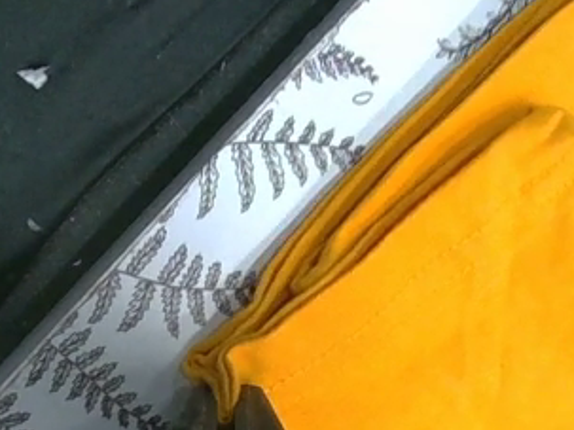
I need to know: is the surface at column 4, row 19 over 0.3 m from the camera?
No
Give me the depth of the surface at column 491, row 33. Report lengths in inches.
7.5 in
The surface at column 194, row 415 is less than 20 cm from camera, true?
Yes
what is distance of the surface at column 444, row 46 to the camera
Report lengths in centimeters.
18.3 cm
